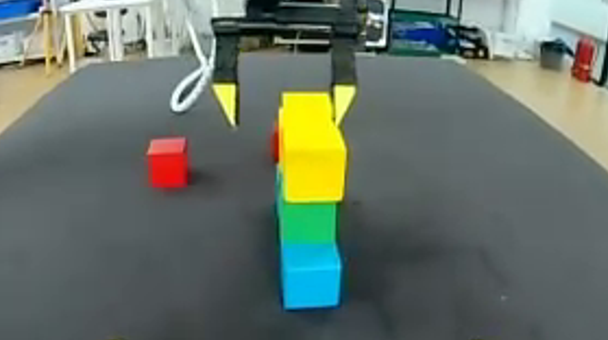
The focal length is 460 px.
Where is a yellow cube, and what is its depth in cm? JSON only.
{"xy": [312, 144], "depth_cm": 22.2}
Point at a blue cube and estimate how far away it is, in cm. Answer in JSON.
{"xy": [312, 271], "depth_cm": 23.7}
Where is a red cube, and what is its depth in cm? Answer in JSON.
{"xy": [166, 155], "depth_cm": 35.2}
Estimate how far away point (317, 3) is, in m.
0.396
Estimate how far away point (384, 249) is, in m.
0.300
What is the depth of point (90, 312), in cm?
23.3
